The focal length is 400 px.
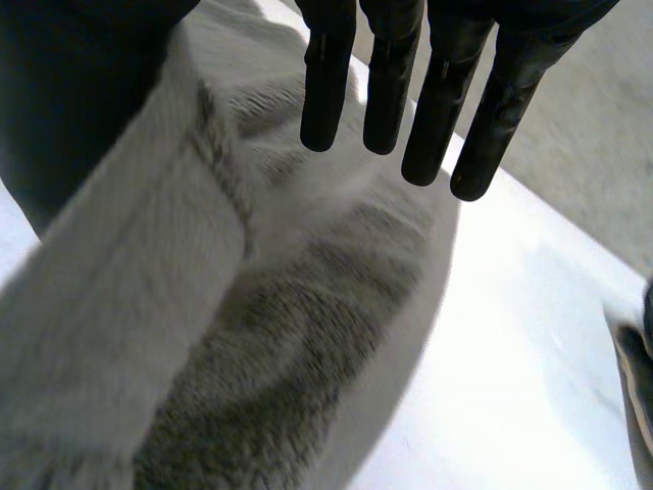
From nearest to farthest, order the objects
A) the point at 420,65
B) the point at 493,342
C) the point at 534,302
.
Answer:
the point at 493,342 → the point at 534,302 → the point at 420,65

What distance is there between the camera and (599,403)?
8.56 inches

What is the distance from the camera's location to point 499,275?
0.28 metres

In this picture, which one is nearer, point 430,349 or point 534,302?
point 430,349

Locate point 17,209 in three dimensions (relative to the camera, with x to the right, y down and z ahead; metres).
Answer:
(-0.098, -0.010, 0.128)

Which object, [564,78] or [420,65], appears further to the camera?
[420,65]

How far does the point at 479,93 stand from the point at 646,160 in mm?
220

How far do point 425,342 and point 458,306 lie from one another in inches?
1.89

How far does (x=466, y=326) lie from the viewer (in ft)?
0.68

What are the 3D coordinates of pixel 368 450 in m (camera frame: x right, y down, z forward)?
(0.015, 0.066, 0.127)

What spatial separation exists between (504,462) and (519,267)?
0.18 meters

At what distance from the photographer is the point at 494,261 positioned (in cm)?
28.8

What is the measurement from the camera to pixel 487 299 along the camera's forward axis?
0.791 feet

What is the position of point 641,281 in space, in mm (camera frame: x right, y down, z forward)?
(397, 49, 496)

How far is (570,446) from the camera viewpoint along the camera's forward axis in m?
0.18

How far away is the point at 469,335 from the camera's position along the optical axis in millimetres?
203

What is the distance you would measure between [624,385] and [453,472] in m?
0.18

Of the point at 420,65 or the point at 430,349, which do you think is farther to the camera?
the point at 420,65

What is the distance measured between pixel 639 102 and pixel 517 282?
364 millimetres

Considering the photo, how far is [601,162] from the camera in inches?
20.14

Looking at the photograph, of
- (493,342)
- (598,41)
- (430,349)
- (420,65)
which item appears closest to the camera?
(430,349)

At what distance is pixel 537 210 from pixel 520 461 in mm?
399

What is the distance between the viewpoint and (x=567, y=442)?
180 millimetres
